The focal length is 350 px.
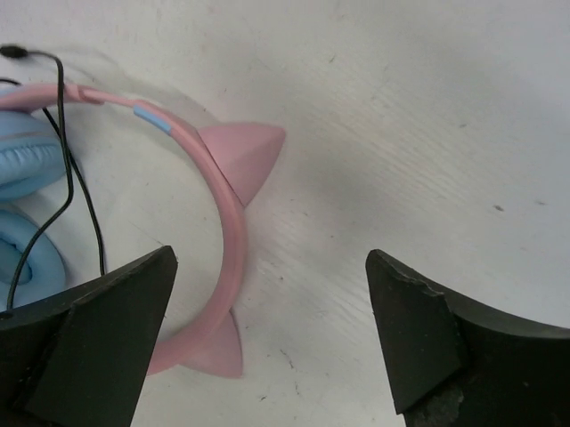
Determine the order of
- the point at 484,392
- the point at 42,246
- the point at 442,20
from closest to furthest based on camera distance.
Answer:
the point at 484,392 < the point at 442,20 < the point at 42,246

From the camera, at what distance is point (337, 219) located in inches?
8.47

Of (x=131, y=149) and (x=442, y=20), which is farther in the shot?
(x=131, y=149)

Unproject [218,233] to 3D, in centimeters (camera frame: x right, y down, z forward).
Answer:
(-4.4, 1.0, 22.9)

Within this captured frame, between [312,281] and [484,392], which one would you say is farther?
[312,281]

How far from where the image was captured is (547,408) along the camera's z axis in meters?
0.053

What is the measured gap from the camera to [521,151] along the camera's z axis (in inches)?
7.59

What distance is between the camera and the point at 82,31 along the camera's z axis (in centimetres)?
21.9

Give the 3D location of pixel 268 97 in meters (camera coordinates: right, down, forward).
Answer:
(-0.010, -0.073, 0.209)

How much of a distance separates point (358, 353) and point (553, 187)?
152 millimetres

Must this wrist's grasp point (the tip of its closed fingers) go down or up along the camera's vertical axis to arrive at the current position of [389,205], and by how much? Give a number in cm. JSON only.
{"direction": "up", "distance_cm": 2.5}

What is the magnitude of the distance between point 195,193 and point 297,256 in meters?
0.077

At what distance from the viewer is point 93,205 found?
23.9 centimetres

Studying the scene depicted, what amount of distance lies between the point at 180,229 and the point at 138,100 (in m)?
0.084

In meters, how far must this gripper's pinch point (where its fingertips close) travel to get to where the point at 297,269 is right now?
0.078

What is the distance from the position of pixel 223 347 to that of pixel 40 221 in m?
0.159

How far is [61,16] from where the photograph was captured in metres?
0.219

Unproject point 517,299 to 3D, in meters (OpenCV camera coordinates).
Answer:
(0.139, 0.048, 0.207)

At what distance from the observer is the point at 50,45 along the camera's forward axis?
0.223 meters

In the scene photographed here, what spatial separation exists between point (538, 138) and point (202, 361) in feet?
0.829

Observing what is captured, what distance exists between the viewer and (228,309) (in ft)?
0.723

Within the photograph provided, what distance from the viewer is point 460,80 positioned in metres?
0.191

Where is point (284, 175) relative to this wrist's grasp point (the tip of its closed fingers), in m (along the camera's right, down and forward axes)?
(0.006, -0.043, 0.066)

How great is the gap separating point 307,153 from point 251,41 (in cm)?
7.4

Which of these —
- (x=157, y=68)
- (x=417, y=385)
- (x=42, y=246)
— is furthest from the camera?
(x=42, y=246)

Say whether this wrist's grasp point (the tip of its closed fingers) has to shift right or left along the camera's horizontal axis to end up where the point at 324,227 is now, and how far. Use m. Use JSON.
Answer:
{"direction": "right", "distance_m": 0.031}
